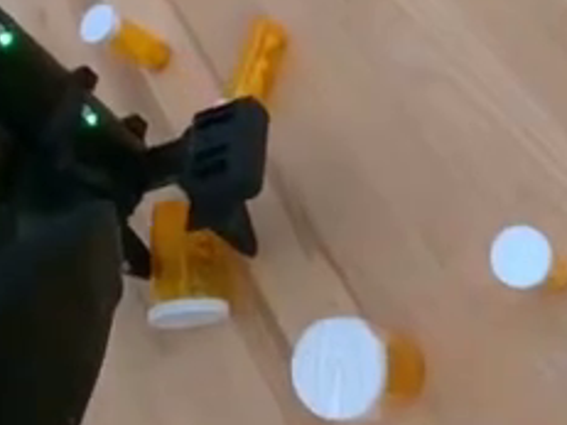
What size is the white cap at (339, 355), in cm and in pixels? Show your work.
Real size ≈ 4.4 cm
Edges: (339, 318), (339, 421)
Apparent size = 421 − 318 = 103 px
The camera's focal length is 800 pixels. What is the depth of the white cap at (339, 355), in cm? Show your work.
Depth = focal length × real size / apparent size = 800 × 4.4 / 103 = 34.2 cm
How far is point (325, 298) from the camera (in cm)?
43.7
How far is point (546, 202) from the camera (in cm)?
39.6
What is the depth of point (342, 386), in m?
0.349
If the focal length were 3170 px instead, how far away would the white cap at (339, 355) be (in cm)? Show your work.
Depth = focal length × real size / apparent size = 3170 × 4.4 / 103 = 135.4 cm
